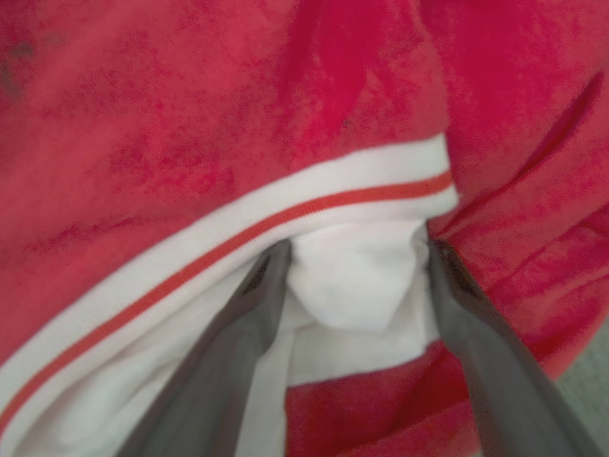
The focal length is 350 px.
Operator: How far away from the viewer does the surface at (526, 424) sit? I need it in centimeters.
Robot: Looks like 5.4 cm.
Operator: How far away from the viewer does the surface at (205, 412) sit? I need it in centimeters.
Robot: Looks like 6.5 cm.
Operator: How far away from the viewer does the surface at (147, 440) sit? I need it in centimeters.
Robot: Looks like 5.9 cm.
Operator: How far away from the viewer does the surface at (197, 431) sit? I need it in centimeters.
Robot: Looks like 6.2 cm.
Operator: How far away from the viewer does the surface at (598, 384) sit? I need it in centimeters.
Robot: Looks like 9.1 cm.
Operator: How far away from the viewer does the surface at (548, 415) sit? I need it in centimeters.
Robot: Looks like 5.2 cm.
